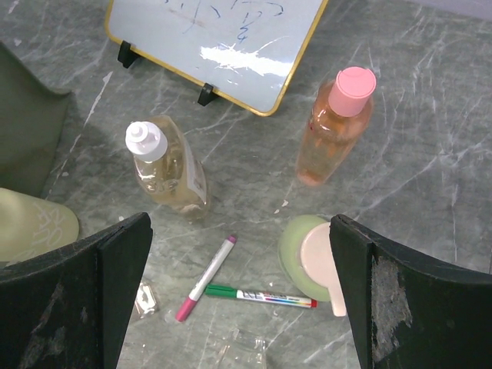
- Say whether the pink cap located at (354,86) is less than 8 inches from the pincer tips.
- Yes
- Could you work out how far sideways the hand must move to line up with the pink-capped marker located at (187,307), in inches?
- 3.1 inches to the left
- Along the direction of approach, how far does the pink-capped marker located at (187,307) lie ahead of the tips, in inches?
- Roughly 1.4 inches
